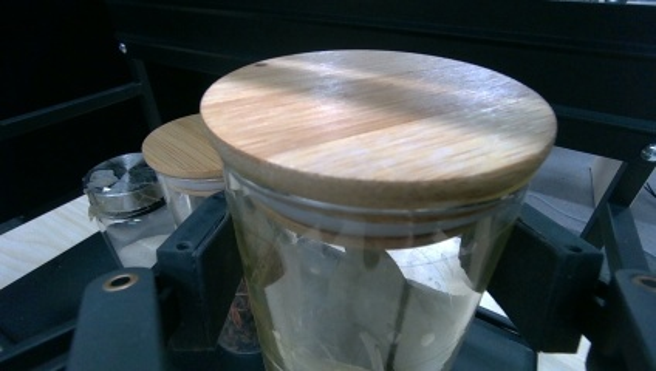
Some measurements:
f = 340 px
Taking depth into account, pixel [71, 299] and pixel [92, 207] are 10.8 cm apart.
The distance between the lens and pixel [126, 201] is 21.6 cm.
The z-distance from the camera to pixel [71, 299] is 27.1 cm.
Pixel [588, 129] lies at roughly 16.4 cm from the camera.
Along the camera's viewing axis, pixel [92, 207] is 21.9 cm out.
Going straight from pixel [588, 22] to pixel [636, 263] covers 10.2 cm.
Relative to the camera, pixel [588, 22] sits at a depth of 14.4 cm.
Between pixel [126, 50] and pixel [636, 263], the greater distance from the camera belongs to pixel [126, 50].
